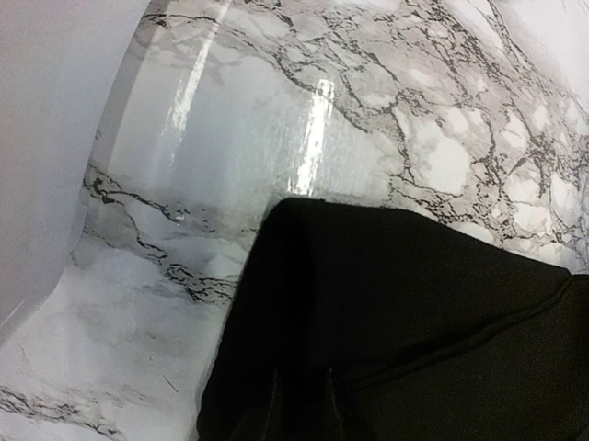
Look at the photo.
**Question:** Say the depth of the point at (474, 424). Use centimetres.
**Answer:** 11.6 centimetres.

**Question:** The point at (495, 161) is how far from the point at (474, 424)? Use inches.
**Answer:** 4.9 inches.

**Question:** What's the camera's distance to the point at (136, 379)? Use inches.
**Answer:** 3.7 inches.

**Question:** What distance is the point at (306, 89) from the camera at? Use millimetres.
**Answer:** 91 millimetres.

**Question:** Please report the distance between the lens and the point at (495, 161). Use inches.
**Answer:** 4.3 inches.

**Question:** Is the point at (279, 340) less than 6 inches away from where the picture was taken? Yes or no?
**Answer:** Yes.

